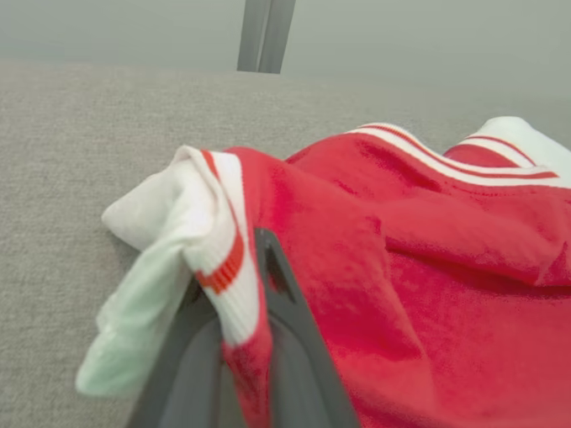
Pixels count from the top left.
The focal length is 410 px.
Q1. Pixel (x=392, y=56): more than 300 mm from the lens or not?
A1. Yes.

Q2. How far back from the lens is pixel (x=205, y=47)? A rough figure will do.
A2. About 634 mm from the camera.

Q3. Pixel (x=418, y=163) and pixel (x=446, y=44): distance? A rough figure will do.
A3. About 657 mm apart.

Q4. Would you say pixel (x=414, y=247) or pixel (x=87, y=239) is farther from the camera?
A4. I'd go with pixel (x=87, y=239).

Q5. Figure out whether pixel (x=446, y=44) or pixel (x=418, y=163) is nearer the camera.
A5. pixel (x=418, y=163)

Q6. How far from the camera would you say pixel (x=360, y=104) is? A rough figure will do.
A6. I'd say 357 mm.

